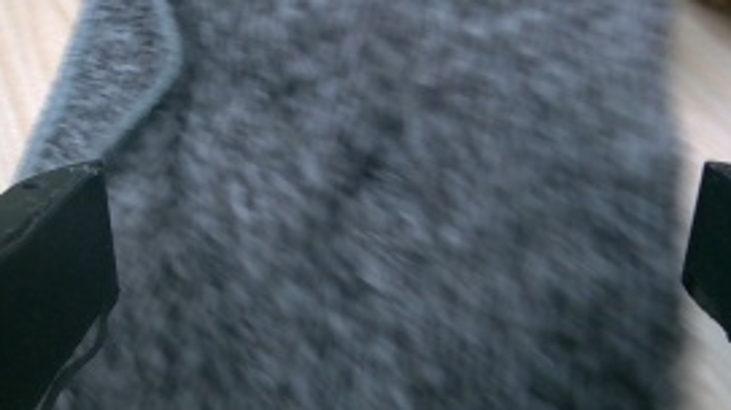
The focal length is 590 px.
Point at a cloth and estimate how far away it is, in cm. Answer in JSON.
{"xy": [381, 182], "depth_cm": 12.8}
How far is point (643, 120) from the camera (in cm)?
13.9
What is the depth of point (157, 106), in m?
0.143
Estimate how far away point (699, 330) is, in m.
0.107
